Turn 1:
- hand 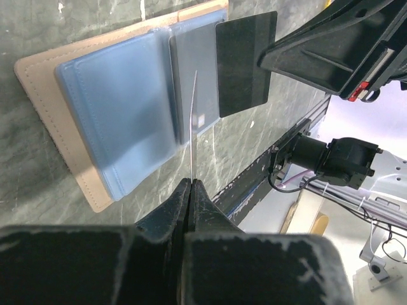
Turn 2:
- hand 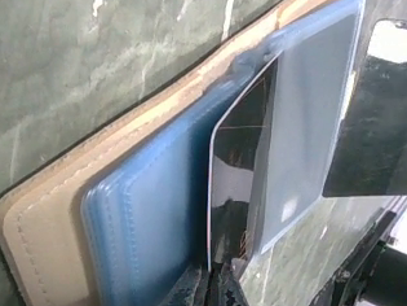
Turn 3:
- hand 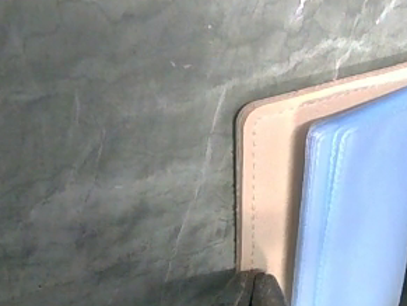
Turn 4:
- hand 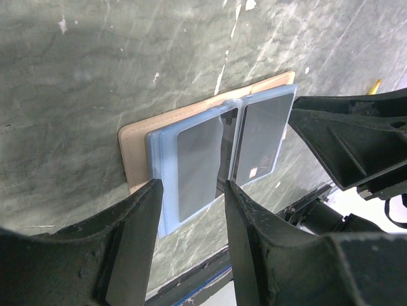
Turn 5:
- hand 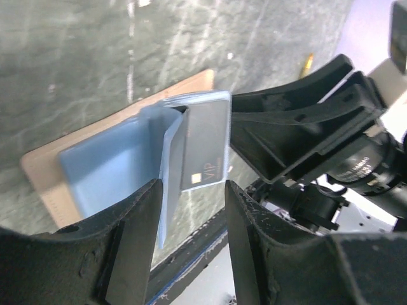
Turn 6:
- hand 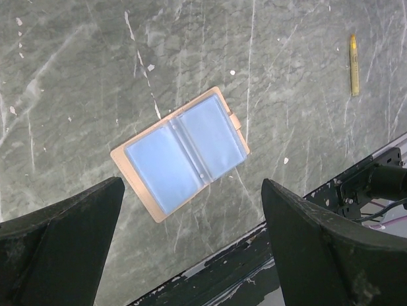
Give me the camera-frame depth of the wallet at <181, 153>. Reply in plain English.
31.4 cm.
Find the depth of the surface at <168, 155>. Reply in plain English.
Approximately 30.6 cm.
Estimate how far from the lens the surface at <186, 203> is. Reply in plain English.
Maybe 33.2 cm.
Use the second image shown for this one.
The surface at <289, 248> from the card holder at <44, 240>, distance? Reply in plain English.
It comes to 18.8 cm.
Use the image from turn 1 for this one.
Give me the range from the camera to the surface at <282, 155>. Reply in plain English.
It's 47.9 cm away.
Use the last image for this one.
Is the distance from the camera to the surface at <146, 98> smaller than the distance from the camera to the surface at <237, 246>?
yes
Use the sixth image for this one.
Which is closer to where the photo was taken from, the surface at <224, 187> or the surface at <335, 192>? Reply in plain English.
Closer: the surface at <224, 187>
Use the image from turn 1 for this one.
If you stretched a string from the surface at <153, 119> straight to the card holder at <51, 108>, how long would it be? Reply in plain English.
6.4 cm or so.
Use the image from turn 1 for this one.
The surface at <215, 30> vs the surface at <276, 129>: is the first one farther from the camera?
no
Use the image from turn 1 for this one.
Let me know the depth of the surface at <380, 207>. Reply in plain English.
It's roughly 73.9 cm from the lens.
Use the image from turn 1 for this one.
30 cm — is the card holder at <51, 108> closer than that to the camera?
yes
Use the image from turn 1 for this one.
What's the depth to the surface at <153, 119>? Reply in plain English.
Depth: 17.2 cm.
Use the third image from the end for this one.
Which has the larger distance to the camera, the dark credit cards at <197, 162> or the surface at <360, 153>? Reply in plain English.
Farther: the surface at <360, 153>
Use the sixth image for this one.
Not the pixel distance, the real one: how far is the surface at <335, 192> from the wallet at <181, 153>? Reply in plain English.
Best guess: 31.3 cm.
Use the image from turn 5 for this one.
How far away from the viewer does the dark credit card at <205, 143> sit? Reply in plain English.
20.0 cm, roughly.
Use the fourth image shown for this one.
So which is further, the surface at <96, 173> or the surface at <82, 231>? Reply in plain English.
It would be the surface at <96, 173>.
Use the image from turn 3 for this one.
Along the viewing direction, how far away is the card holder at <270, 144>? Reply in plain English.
Somewhere near 13.1 cm.
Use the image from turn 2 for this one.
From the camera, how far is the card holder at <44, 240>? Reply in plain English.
Depth: 9.6 cm.
